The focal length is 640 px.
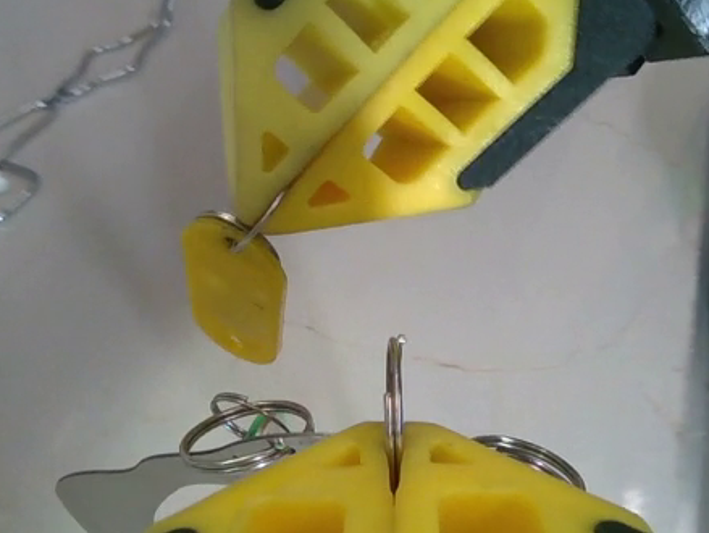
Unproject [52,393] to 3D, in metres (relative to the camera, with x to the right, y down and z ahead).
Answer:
(-0.139, 0.058, 0.304)

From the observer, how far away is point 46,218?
1.192 ft

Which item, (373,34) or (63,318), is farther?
(63,318)

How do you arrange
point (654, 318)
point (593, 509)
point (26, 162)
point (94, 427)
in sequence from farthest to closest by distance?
point (26, 162) > point (654, 318) > point (94, 427) > point (593, 509)

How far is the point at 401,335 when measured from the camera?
1.096ft

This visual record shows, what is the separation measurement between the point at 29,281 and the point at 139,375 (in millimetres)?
84

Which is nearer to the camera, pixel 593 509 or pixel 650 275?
pixel 593 509

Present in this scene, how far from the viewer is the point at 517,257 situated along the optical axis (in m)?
0.371

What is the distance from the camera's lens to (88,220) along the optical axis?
365 mm

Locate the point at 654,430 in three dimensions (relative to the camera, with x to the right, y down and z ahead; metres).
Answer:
(0.149, 0.081, 0.311)

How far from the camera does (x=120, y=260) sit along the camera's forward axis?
13.79 inches

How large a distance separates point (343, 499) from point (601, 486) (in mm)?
260

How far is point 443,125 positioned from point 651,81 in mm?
467

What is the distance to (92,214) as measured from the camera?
1.207ft

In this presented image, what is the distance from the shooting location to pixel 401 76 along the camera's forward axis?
0.304 feet

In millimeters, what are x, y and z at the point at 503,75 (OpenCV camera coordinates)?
(23, -29, 94)

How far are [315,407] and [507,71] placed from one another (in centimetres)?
23.6

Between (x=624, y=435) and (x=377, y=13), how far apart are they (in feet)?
0.917

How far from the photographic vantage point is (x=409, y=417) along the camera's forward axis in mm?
308

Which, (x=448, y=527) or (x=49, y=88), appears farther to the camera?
(x=49, y=88)

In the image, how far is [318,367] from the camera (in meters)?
0.321

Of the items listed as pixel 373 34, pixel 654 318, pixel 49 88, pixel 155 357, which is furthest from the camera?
pixel 49 88

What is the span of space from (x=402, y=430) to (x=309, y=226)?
36mm
